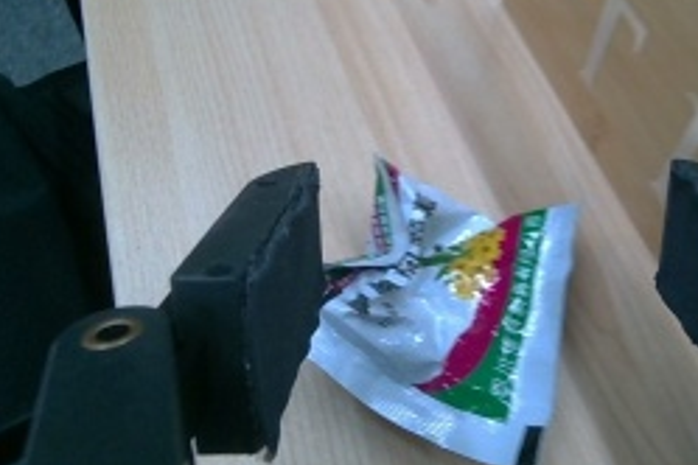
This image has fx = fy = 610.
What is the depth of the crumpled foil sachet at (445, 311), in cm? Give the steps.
Real size ≈ 6.1 cm
Opposite edges: (416, 433), (470, 212)
Size in pixels = √((470 − 416)² + (433 − 212)²) = 228 px
Distance = focal length × real size / size in pixels = 610 × 6.1 / 228 = 16.3 cm
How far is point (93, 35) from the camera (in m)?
0.22
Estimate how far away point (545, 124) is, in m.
0.21
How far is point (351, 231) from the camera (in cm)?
17.9
